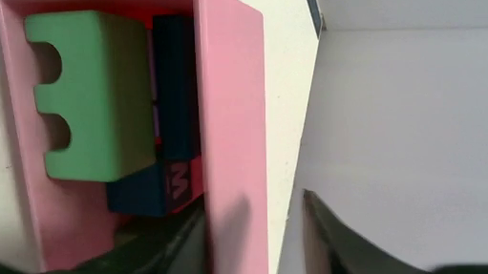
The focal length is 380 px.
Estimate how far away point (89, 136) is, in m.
0.131
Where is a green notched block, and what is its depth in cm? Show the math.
Position in the image: (101, 96)
Edge pixels: (84, 11), (97, 180)
Span in pixels = √((97 − 84)² + (180 − 11)²) = 169 px
Physical span ≈ 5.8 cm
Distance from the camera = focal length × physical span / span in pixels = 380 × 5.8 / 169 = 13.0 cm
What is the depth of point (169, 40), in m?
0.142
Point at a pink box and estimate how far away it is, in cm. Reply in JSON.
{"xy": [74, 225], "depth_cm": 15.6}
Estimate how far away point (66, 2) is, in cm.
12.5
